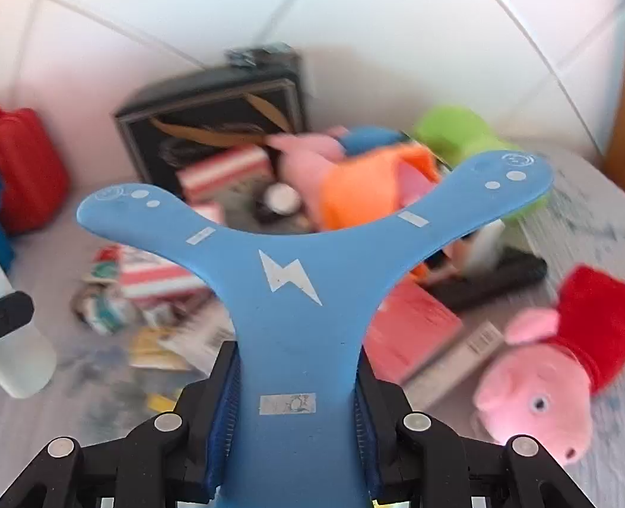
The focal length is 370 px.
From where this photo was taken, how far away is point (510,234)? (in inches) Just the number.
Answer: 16
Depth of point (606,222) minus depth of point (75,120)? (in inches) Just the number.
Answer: -6
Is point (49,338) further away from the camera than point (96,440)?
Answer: Yes
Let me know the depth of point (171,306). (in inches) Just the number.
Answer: 15
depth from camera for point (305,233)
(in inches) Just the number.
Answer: 15
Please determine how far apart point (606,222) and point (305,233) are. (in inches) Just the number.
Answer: 17
